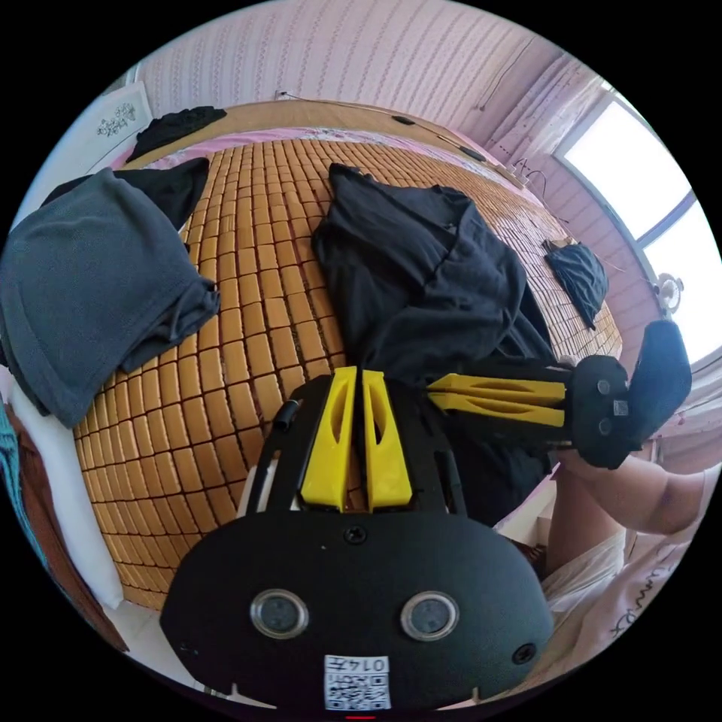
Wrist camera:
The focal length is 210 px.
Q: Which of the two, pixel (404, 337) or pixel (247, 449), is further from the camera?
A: Pixel (404, 337).
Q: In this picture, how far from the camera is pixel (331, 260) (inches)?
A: 7.7 inches.
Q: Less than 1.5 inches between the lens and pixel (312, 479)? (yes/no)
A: No.
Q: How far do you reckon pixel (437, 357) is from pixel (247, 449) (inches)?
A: 7.0 inches.
